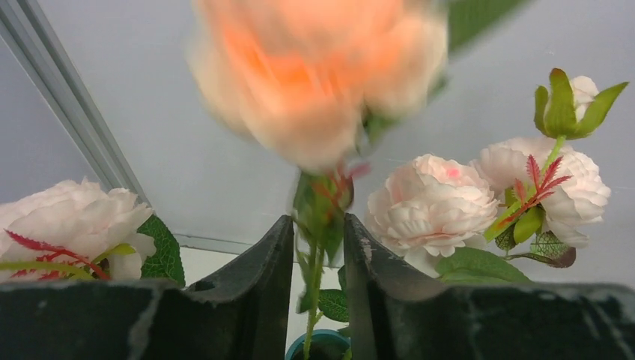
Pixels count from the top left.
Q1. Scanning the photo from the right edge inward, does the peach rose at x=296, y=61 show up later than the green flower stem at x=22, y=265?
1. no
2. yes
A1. 1. no

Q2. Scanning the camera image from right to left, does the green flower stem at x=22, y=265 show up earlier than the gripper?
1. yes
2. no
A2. 2. no

